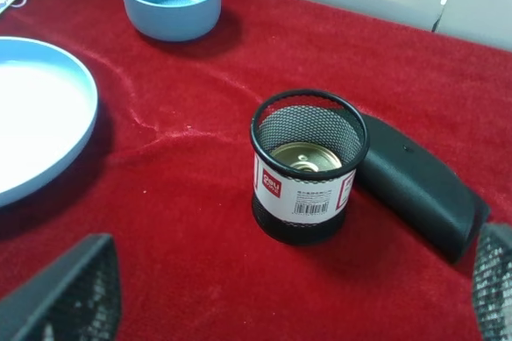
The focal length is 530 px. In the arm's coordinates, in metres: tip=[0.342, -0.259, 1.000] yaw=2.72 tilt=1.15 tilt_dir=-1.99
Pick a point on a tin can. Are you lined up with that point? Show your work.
Tin can: at (304, 158)
Spot straight below the gripper: below the picture
Gap right in the picture ≈ 0.030 m
Gap up in the picture ≈ 0.227 m
Picture right, in the arm's axes = (cos(yaw), sin(yaw)) = (cos(2.72), sin(2.72)) = (-0.912, 0.409)
Picture up, in the arm's axes = (-sin(yaw), cos(yaw)) = (-0.409, -0.912)
Move = gap right × picture right + gap up × picture up = 0.030 × (-0.912, 0.409) + 0.227 × (-0.409, -0.912) = (-0.120, -0.195) m
New position = tip + move = (0.342, -0.259) + (-0.120, -0.195) = (0.222, -0.454) m
Distance to move = √((-0.120)² + (-0.195)²) = 0.229 m
Lined up (within 0.02 m)? 0.229 ≥ 0.02, so no
